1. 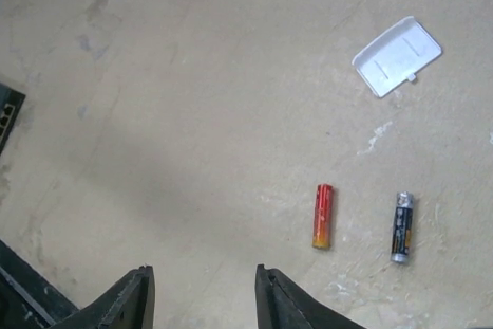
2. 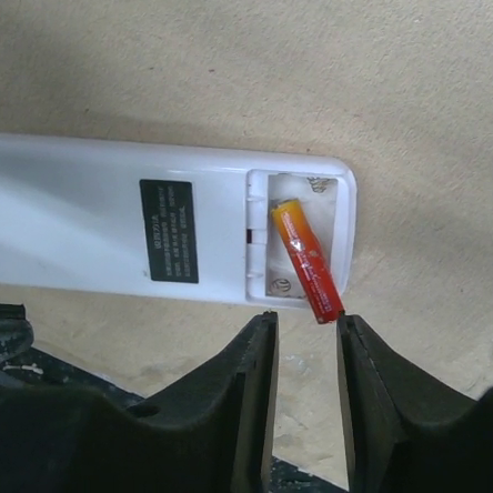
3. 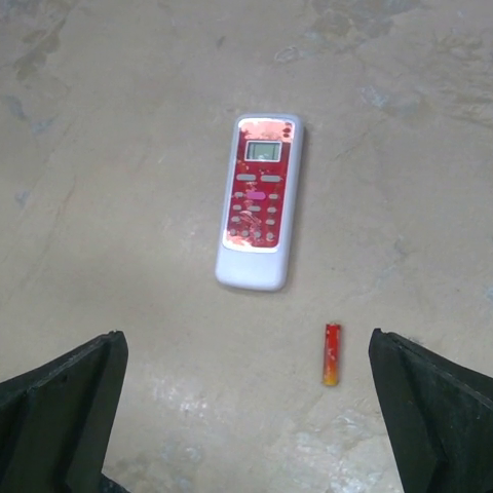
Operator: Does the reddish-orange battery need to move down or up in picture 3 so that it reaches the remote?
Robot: up
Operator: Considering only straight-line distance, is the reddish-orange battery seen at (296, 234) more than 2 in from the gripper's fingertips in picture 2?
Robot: No.
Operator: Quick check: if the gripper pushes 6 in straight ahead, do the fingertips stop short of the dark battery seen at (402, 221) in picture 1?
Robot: No.
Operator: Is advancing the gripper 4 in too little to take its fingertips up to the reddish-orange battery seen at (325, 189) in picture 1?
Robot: Yes.
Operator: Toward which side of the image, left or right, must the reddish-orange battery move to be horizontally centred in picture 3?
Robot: left
